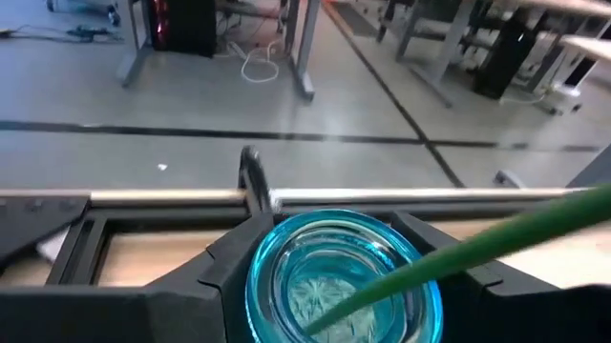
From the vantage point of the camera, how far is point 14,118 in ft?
5.126

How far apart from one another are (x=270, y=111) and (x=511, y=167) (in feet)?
5.501

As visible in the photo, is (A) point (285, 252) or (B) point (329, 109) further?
(B) point (329, 109)

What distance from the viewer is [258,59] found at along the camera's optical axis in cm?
263.4

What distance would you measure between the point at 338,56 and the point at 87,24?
2.180m

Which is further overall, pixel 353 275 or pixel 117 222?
pixel 117 222

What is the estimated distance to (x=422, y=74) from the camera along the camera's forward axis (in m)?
3.033

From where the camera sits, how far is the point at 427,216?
0.291 meters

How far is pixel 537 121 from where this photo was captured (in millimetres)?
2746

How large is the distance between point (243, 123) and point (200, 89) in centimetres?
48.8

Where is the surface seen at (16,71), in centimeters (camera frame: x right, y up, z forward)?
(-176.8, 62.3, 186.5)

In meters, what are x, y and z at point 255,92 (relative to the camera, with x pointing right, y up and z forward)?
(-0.372, 0.581, 2.209)

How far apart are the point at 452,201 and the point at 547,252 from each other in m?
0.099

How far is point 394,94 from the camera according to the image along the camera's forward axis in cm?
263.9

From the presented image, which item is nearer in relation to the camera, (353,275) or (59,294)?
(59,294)

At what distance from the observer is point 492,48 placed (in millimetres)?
2913

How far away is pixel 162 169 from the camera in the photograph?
1488 millimetres
